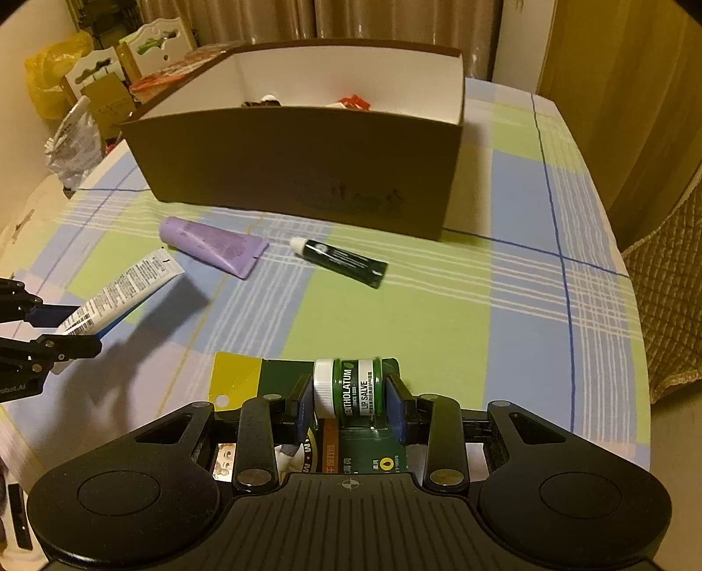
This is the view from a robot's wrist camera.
Operator: Is it pixel <119, 234> or pixel <461, 308> that's farther from the camera?
Robot: The more distant is pixel <119, 234>.
Operator: Is it pixel <402, 358> or pixel <333, 399> that's farther from the camera?
Robot: The more distant is pixel <402, 358>.
Operator: Is it pixel <102, 245> or pixel <585, 286> that's farther from the camera?
Robot: The more distant is pixel <102, 245>.
